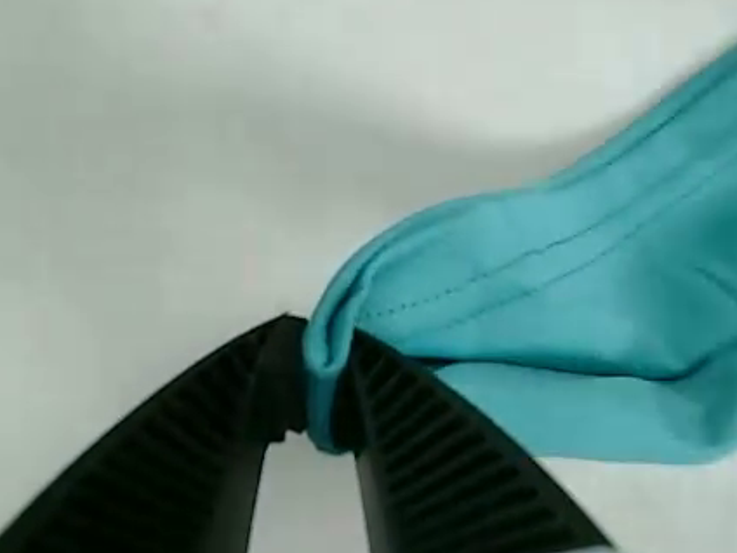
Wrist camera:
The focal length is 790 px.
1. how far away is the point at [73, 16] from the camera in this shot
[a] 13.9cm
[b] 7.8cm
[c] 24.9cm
[c] 24.9cm
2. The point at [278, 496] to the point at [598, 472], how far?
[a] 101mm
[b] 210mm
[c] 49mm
[a] 101mm
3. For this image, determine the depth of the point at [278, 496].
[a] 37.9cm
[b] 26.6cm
[b] 26.6cm
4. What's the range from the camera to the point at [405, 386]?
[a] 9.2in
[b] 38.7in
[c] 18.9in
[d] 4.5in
[d] 4.5in
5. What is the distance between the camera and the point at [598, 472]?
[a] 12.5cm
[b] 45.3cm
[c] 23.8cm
[c] 23.8cm
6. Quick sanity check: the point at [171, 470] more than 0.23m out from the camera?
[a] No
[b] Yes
[a] No
